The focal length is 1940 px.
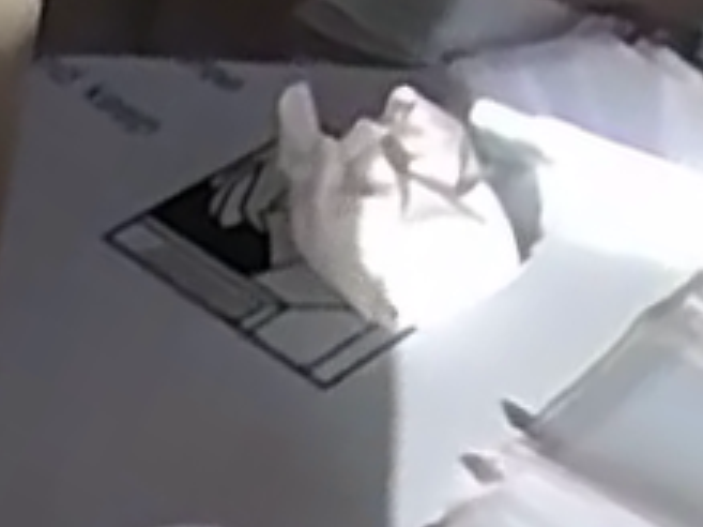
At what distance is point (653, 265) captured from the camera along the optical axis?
0.607m

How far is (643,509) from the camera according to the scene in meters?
0.503

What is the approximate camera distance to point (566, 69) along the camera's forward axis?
616 millimetres

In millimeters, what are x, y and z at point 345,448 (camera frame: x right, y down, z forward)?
(-2, 50, 522)

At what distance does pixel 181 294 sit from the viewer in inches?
22.18

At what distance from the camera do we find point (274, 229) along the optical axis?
0.587 metres

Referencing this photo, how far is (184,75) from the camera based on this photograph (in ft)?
2.113

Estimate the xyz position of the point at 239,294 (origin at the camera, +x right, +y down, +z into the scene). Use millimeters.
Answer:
(-33, 9, 562)

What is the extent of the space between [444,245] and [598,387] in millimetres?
62

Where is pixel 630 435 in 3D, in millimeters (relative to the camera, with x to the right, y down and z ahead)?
(75, 46, 524)

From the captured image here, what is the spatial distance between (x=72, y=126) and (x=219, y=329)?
115mm

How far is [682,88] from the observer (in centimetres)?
61.4

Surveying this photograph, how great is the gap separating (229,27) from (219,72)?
3.3 centimetres

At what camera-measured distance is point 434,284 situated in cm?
55.7

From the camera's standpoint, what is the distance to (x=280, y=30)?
67.5 centimetres

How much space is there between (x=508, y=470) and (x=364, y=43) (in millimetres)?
202

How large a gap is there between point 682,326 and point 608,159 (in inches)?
2.76
